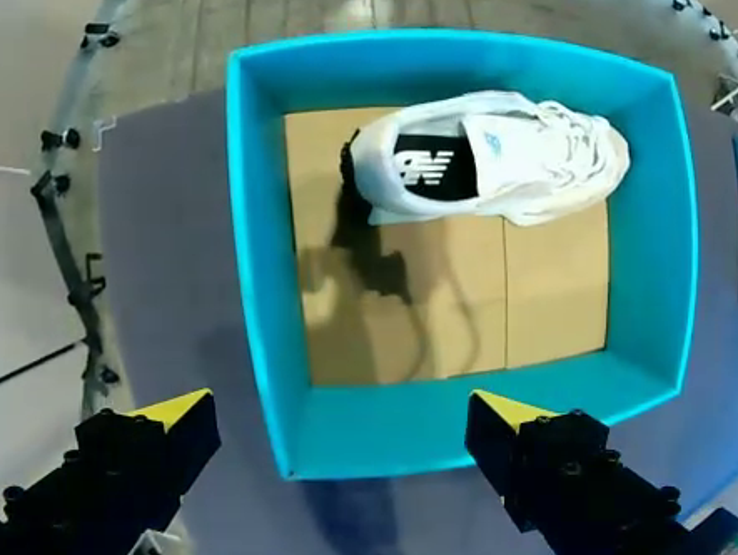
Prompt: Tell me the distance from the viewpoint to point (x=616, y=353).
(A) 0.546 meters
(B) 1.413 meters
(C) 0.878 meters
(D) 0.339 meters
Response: (D)

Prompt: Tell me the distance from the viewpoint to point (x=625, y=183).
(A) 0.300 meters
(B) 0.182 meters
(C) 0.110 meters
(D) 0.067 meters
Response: (A)

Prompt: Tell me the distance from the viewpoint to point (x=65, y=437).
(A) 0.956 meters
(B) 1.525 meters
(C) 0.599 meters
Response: (A)

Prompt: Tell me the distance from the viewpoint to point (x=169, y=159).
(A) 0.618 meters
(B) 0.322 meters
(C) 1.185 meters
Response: (B)

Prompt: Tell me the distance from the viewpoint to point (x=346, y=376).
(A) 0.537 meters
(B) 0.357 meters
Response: (B)

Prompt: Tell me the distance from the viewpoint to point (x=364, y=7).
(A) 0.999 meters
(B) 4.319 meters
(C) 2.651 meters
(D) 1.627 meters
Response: (A)

